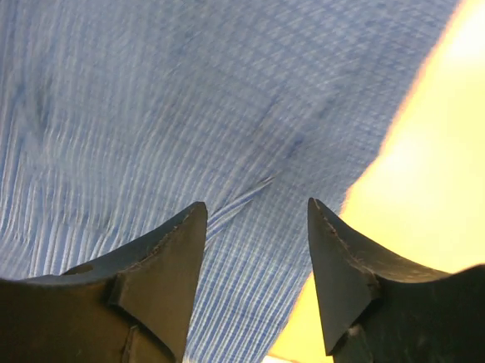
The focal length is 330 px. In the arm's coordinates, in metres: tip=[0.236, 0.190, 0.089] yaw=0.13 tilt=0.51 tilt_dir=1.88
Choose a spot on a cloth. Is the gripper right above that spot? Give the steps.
Cloth: at (237, 88)
Going straight down, the gripper lands at: (269, 160)
Offset right in the picture ≈ -0.018 m
Offset up in the picture ≈ 0.045 m
Picture right, in the arm's axes = (cos(yaw), sin(yaw)) = (cos(0.13), sin(0.13)) = (0.992, 0.130)
Picture up, in the arm's axes = (-sin(yaw), cos(yaw)) = (-0.130, 0.992)
Move = offset right × picture right + offset up × picture up = -0.018 × (0.992, 0.130) + 0.045 × (-0.130, 0.992) = (-0.024, 0.042) m
New position = tip + move = (0.236, 0.190) + (-0.024, 0.042) = (0.212, 0.232) m
Distance to move = √((-0.024)² + 0.042²) = 0.048 m
Lined up (within 0.02 m)? 0.048 ≥ 0.02, so no
